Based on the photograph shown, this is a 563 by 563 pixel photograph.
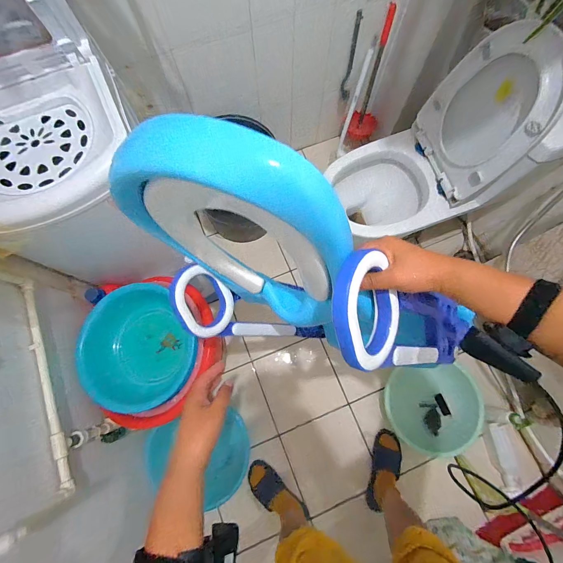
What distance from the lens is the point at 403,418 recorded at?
1.21 m

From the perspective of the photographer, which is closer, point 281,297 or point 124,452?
point 281,297

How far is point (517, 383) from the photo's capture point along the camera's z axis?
1141 millimetres

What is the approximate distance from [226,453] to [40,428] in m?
0.65

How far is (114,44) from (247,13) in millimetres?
388

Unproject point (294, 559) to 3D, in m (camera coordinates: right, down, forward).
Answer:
(0.029, 0.632, 0.681)

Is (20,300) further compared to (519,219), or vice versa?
(519,219)

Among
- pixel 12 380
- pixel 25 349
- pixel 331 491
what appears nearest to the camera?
pixel 12 380

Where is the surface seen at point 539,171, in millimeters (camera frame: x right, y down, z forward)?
(822, -352, 956)

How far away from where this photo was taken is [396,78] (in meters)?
1.19

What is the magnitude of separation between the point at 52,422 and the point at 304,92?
1.38m

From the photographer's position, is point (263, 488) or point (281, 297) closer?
point (281, 297)

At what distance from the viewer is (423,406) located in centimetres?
122.6

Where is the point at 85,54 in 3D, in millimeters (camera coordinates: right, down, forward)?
(-443, -513, 677)

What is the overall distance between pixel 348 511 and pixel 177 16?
1.73 meters

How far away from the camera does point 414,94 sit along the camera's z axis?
1.18 m

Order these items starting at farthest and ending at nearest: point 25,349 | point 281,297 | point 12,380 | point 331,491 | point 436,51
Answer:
point 331,491
point 436,51
point 25,349
point 12,380
point 281,297

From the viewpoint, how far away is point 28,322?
785 millimetres

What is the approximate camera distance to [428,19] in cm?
99.4

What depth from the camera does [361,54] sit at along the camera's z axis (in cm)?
117.3

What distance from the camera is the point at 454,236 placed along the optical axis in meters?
1.38

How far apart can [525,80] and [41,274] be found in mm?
1382

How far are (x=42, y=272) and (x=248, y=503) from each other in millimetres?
1069
